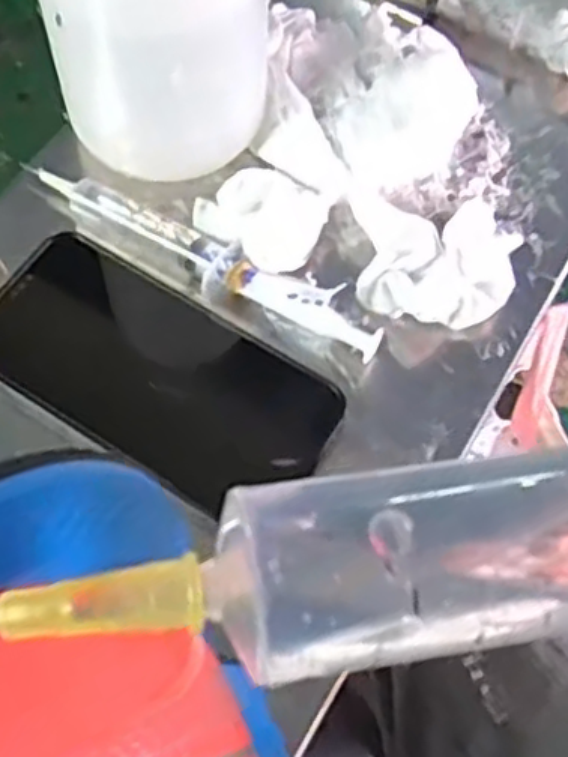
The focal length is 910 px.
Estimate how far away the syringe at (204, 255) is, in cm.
38.5
